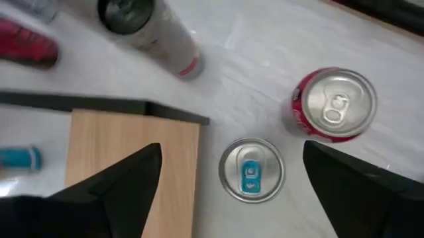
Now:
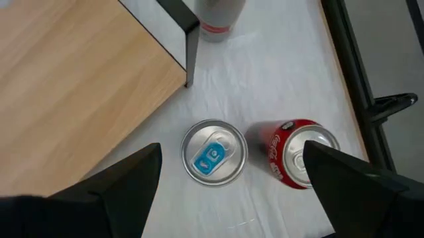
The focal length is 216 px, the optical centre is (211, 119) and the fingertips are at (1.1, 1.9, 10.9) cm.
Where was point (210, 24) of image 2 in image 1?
[181, 69]
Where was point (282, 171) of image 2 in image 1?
[324, 135]
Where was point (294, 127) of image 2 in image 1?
[302, 91]
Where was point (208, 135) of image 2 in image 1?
[235, 159]
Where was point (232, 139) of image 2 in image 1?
[256, 147]
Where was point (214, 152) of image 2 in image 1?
[250, 169]
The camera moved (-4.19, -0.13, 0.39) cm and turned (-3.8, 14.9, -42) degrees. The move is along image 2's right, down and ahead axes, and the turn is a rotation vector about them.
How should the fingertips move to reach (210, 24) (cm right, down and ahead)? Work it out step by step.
In image 1: (181, 69)
Lens distortion: small
Corrected for the turn = (181, 69) rotated by (3.8, -14.9, 42) degrees = (175, 24)
Shift in x = 175 - 210 = -35 px
Pixels from centre = 175 - 211 = -36 px
Depth = (focal length × move right - pixels from centre × move ahead) / shift = (216 × (-4.19) - (-36) × 0.39) / (-35) = (-905.04 - (-14.04)) / (-35) = -891 / (-35) = 25.5 cm
Right of the camera ≈ -0.1 cm
Down from the camera ≈ -11.4 cm
From the fingertips = (right, down, depth) - fingertips = (-0.1, -11.4, 25.5) - (1.1, 1.9, 10.9) = (-1.2, -13.3, 14.6) cm
Between the fingers? no
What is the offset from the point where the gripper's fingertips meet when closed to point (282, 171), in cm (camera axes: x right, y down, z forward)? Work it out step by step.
In image 1: (324, 135)
Lens distortion: small
Corrected for the turn = (324, 135) rotated by (3.8, -14.9, 42) degrees = (233, 167)
Shift in x = 233 - 282 = -49 px
Pixels from centre = 233 - 211 = 22 px
Depth = (focal length × move right - pixels from centre × move ahead) / shift = (216 × (-4.19) - 22 × 0.39) / (-49) = (-905.04 - 8.58) / (-49) = -913.62 / (-49) = 18.6 cm
Right of the camera = (x - centre x) × depth / focal length = (282 - 211) × 18.6 / 216 = 6.1 cm
Down from the camera = (y - centre y) × depth / focal length = (171 - 119) × 18.6 / 216 = 4.5 cm
From the fingertips = (right, down, depth) - fingertips = (6.1, 4.5, 18.6) - (1.1, 1.9, 10.9) = (5.0, 2.6, 7.7) cm
Between the fingers? no
